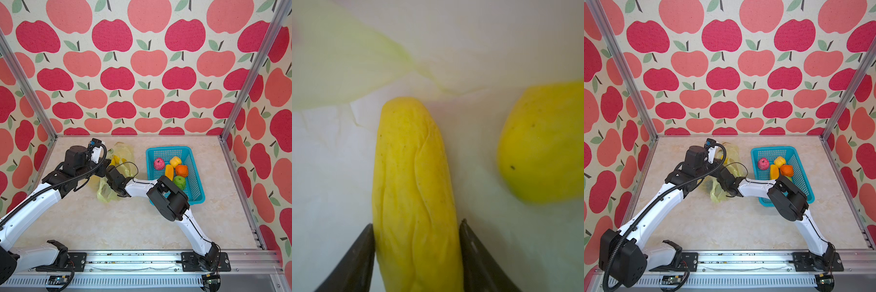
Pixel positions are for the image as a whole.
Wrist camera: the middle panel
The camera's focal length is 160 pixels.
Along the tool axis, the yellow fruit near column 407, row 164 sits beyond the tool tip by 1.1 centimeters.
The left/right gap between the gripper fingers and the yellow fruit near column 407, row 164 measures 0.3 centimeters to the left.
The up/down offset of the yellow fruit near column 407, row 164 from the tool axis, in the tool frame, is 3.7 centimeters up.
